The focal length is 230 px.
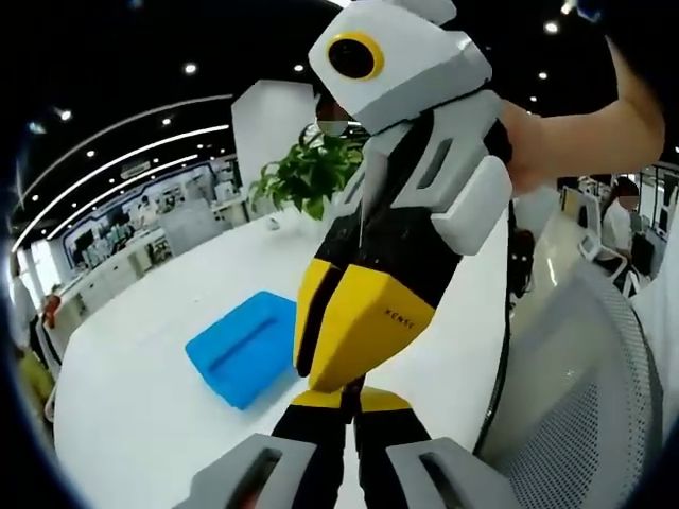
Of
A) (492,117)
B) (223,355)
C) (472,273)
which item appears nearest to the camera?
(492,117)

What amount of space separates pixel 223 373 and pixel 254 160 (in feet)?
11.20

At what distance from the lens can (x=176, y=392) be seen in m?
0.22

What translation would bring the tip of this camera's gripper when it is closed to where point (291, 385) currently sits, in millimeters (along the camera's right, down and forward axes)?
(-80, 79, 132)

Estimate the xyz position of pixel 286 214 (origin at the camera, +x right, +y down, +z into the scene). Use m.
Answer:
(-0.339, -0.313, 1.097)

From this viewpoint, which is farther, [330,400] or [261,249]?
[261,249]

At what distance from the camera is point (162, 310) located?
0.42 meters

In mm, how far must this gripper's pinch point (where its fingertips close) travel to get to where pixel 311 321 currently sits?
56

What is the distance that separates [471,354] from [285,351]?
243 millimetres

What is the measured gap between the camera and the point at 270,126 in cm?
242.4

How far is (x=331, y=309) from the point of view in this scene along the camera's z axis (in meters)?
0.07

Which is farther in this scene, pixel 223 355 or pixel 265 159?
pixel 265 159

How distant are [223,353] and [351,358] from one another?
0.32m

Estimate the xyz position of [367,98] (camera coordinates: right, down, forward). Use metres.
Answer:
(0.007, -0.085, 0.083)

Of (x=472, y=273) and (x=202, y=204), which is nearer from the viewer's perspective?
(x=472, y=273)

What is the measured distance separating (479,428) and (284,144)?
3.35 m

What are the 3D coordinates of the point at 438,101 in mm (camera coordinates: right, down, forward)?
(36, -72, 67)

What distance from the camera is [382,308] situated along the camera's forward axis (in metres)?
0.06

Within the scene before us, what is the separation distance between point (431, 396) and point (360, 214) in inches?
8.68

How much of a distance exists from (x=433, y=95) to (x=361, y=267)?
0.08 metres

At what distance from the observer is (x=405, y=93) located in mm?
71

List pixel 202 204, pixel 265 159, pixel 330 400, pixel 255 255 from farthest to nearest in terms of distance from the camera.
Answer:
pixel 265 159 > pixel 202 204 > pixel 255 255 > pixel 330 400

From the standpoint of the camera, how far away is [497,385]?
0.20 m

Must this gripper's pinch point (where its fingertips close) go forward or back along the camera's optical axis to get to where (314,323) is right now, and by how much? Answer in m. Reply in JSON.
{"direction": "back", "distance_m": 0.032}

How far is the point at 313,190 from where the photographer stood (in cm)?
61.0

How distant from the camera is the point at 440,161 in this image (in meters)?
0.06

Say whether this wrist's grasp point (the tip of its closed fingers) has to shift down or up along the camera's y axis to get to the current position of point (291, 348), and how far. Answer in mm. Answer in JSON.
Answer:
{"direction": "down", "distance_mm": 38}
